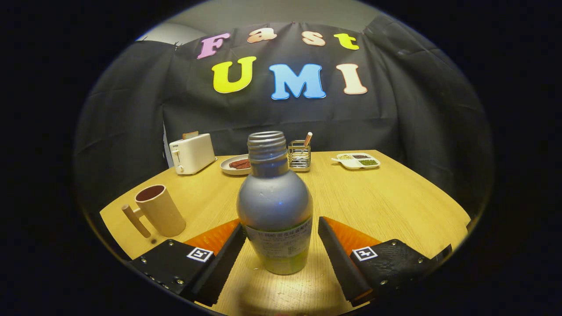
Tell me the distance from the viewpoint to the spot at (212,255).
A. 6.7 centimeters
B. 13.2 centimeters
A
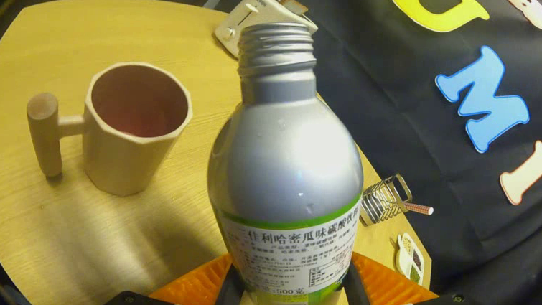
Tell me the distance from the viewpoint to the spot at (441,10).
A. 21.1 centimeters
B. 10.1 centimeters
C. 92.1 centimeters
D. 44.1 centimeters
D
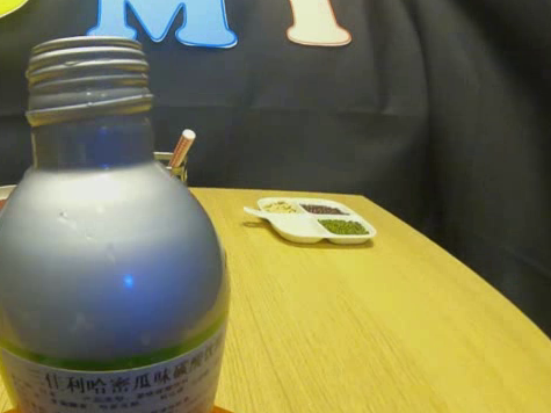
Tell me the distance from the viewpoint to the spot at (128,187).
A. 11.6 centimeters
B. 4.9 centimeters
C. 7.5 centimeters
C
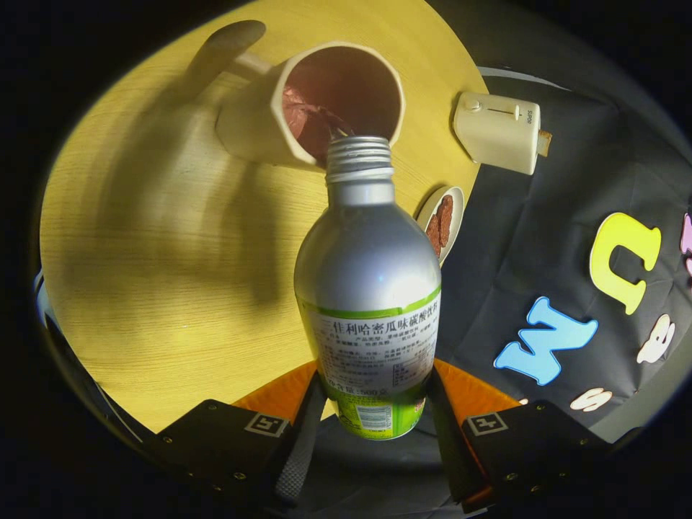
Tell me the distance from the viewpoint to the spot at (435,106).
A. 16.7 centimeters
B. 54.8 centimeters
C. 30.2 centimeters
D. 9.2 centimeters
C
